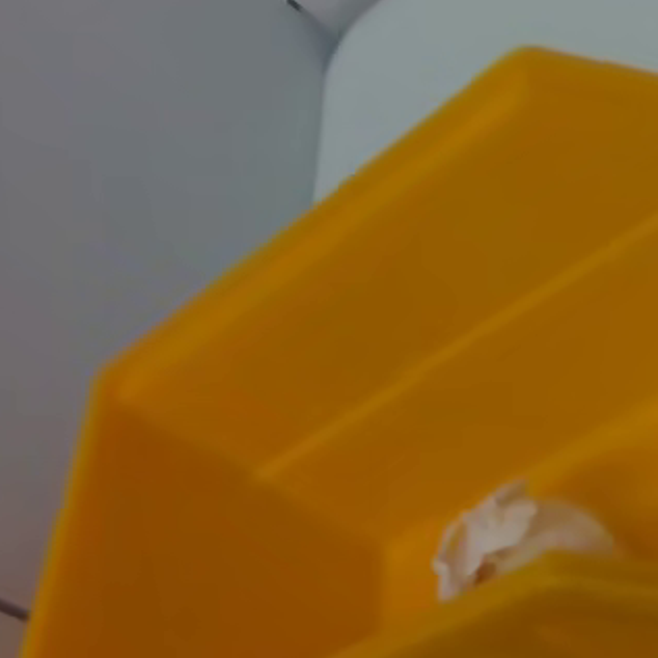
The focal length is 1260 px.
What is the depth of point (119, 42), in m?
0.598
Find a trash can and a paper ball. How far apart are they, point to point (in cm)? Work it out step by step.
Trash can: at (492, 252), depth ≈ 34.1 cm
Paper ball: at (513, 540), depth ≈ 31.1 cm
Difference in the image plane ≈ 7.0 cm
Depth difference = 34.1 - 31.1 = 3.0 cm
Distance = √(difference in the image plane² + depth difference²) = √(7.0² + 3.0²) = 7.6 cm
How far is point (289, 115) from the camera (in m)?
0.668
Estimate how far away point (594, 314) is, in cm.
35.3
